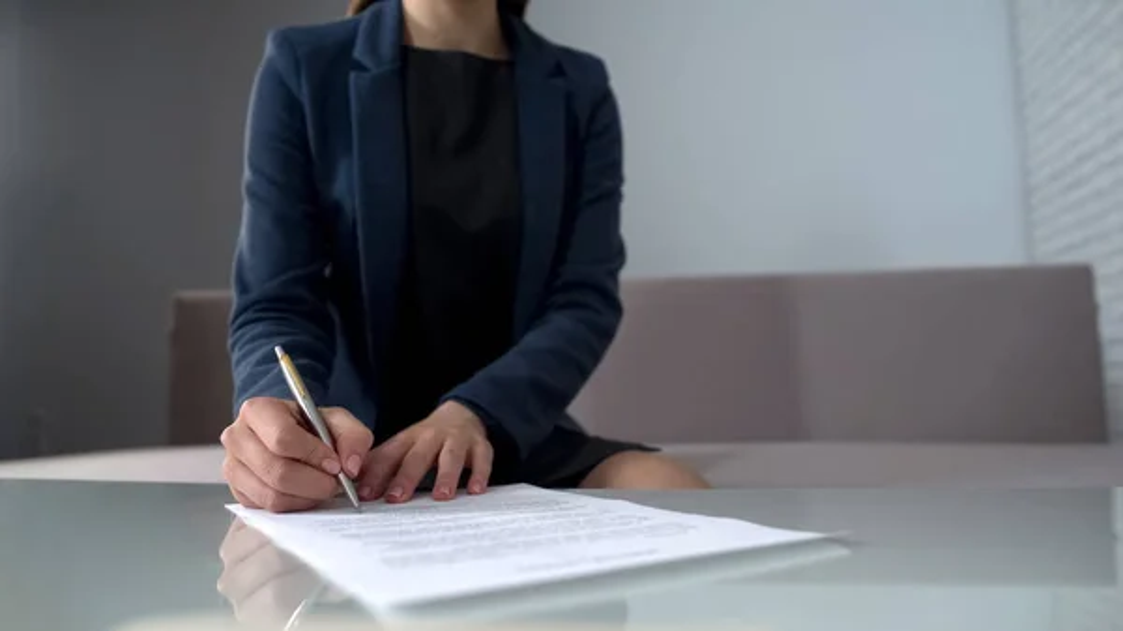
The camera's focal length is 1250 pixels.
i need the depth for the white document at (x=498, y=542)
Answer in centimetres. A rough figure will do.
70
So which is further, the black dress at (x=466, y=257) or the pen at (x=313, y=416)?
black dress
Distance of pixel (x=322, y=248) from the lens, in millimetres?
1292
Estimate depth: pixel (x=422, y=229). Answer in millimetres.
1297
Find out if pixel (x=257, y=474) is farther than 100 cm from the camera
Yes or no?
no
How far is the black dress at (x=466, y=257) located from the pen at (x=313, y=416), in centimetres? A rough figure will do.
49
